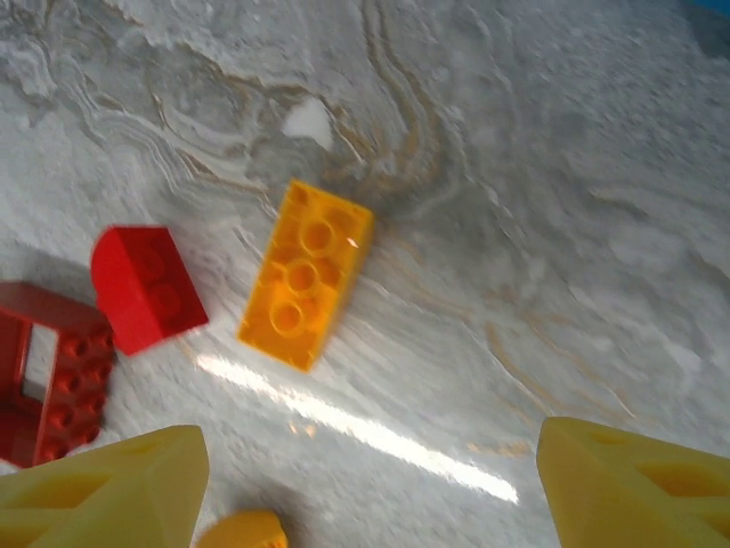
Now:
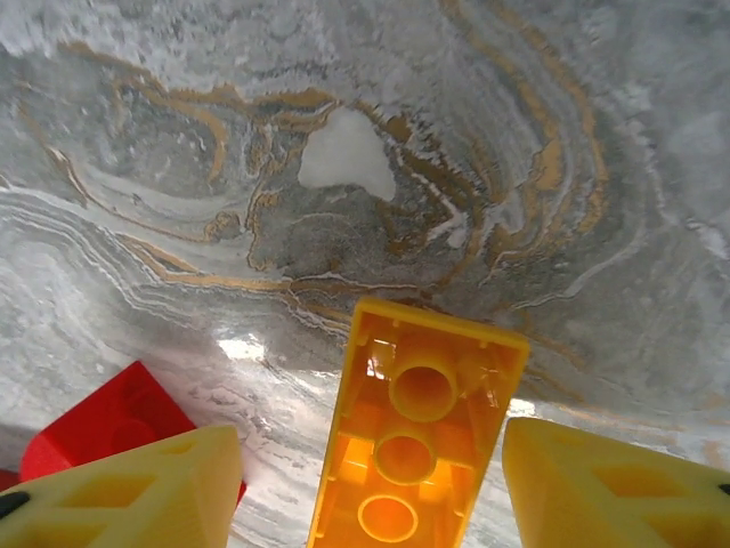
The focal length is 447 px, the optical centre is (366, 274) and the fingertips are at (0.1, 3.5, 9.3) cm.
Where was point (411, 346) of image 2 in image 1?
[315, 209]
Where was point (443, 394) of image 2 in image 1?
[328, 241]
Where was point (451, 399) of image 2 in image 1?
[332, 244]
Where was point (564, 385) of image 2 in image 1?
[409, 273]
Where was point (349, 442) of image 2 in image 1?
[275, 267]
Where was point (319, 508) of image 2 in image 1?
[250, 304]
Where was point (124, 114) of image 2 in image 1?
[198, 83]
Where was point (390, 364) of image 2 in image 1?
[303, 218]
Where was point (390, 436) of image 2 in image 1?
[297, 262]
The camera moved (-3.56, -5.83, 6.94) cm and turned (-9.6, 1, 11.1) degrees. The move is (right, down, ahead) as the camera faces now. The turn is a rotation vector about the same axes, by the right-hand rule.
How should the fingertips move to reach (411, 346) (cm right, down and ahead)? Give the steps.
Match in image 1: (315, 209)
Lens distortion: small
With the camera's turn undone = (315, 209) rotated by (9.6, -1, -11.1) degrees = (286, 143)
Disparity in y = 143 - 346 = -203 px
Pixels from centre = 143 - 274 = -131 px
Depth = (focal length × move down - pixels from centre × move ahead) / disparity = (447 × (-5.83) - (-131) × 6.94) / (-203) = (-2606.01 - (-909.14)) / (-203) = -1696.87 / (-203) = 8.4 cm
Right of the camera = (x - centre x) × depth / focal length = (411 - 366) × 8.4 / 447 = 0.8 cm
Down from the camera = (y - centre y) × depth / focal length = (346 - 274) × 8.4 / 447 = 1.4 cm
From the fingertips = (right, down, depth) - fingertips = (0.8, 1.4, 8.4) - (0.1, 3.5, 9.3) = (0.7, -2.1, -0.9) cm
Is that point where the fingertips would close? no
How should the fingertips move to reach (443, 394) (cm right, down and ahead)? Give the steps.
Match in image 1: (328, 241)
Lens distortion: small
With the camera's turn undone = (328, 241) rotated by (9.6, -1, -11.1) degrees = (306, 173)
Disparity in y = 173 - 394 = -221 px
Pixels from centre = 173 - 274 = -101 px
Depth = (focal length × move down - pixels from centre × move ahead) / disparity = (447 × (-5.83) - (-101) × 6.94) / (-221) = (-2606.01 - (-700.94)) / (-221) = -1905.07 / (-221) = 8.6 cm
Right of the camera = (x - centre x) × depth / focal length = (443 - 366) × 8.6 / 447 = 1.5 cm
Down from the camera = (y - centre y) × depth / focal length = (394 - 274) × 8.6 / 447 = 2.3 cm
From the fingertips = (right, down, depth) - fingertips = (1.5, 2.3, 8.6) - (0.1, 3.5, 9.3) = (1.4, -1.2, -0.7) cm
Is that point where the fingertips would close? maybe
